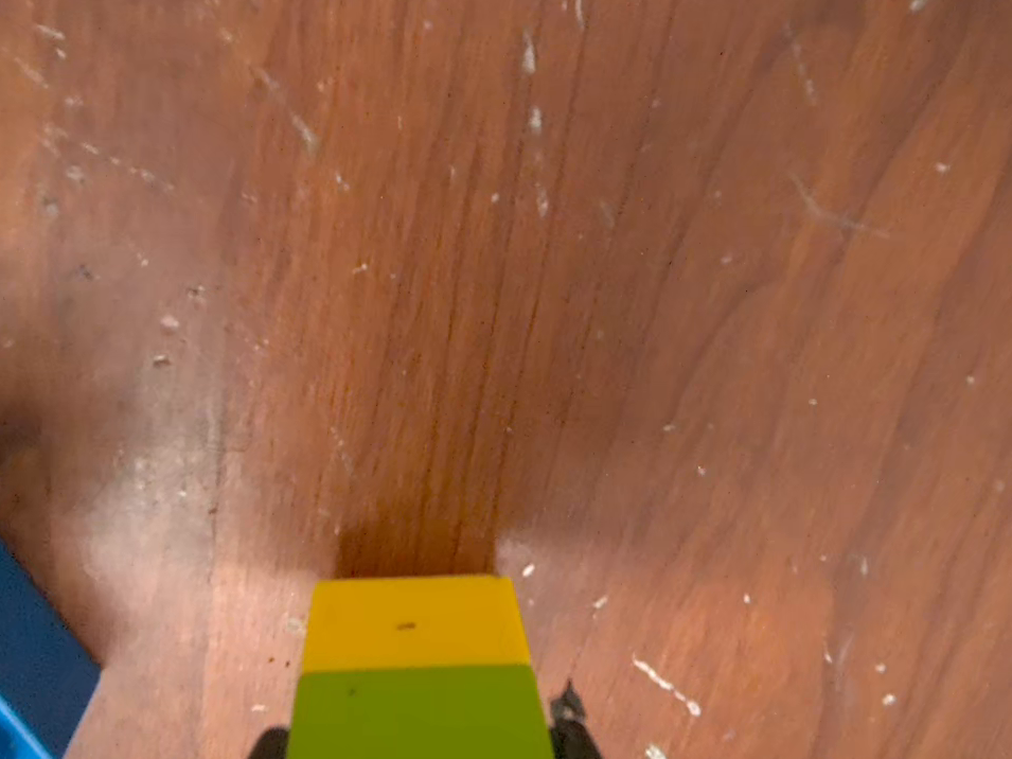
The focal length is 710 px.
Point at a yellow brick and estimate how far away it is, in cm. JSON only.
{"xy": [384, 624], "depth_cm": 10.2}
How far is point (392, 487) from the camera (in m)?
0.116
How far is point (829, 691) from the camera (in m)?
0.136
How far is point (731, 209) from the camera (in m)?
0.107
